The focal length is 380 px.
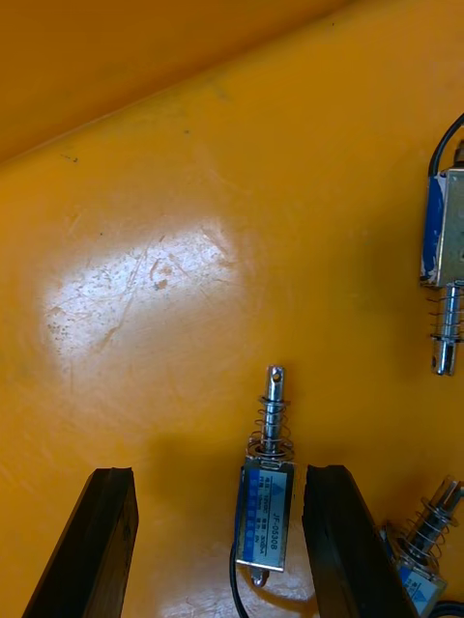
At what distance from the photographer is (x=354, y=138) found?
0.111 meters

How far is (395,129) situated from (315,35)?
3.7cm

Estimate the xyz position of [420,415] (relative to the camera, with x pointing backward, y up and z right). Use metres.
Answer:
(-0.109, -0.034, 0.057)

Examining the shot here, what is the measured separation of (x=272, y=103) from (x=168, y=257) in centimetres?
5.6

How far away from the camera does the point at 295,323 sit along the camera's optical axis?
4.49 inches

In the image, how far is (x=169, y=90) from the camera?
118mm

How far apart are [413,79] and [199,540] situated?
15.3 centimetres

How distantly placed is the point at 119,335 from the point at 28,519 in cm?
7.2

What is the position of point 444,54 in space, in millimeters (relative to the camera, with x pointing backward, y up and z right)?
(-107, 70, 63)

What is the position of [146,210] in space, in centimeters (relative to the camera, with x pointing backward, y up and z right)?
(-12.0, 2.8, -2.4)

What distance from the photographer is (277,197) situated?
0.114 meters

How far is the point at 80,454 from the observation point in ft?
0.410

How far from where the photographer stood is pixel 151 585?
0.122 m

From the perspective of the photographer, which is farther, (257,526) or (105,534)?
(257,526)

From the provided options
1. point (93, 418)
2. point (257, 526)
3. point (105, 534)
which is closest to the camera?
point (105, 534)

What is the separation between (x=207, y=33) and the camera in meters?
0.104

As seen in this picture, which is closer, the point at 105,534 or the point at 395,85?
the point at 105,534

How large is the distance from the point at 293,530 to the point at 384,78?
0.138 metres

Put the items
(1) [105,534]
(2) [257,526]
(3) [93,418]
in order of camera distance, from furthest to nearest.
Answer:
1. (3) [93,418]
2. (2) [257,526]
3. (1) [105,534]

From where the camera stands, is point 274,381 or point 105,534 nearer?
point 105,534

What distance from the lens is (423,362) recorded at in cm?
10.9

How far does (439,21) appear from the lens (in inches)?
4.20
